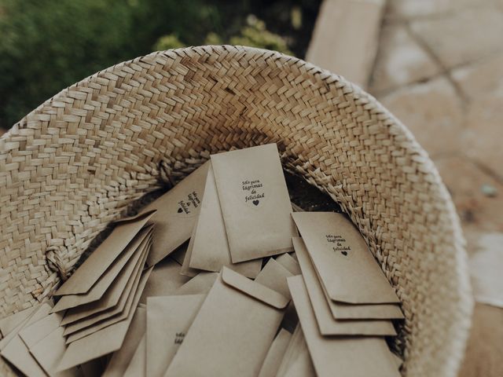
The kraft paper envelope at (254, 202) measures 2.7 inches across.
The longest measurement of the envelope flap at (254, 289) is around 2.6 inches.
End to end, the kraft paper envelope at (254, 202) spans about 4.3 inches.
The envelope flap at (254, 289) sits 23.2 inches from the camera.
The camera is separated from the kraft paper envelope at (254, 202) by 25.7 inches.
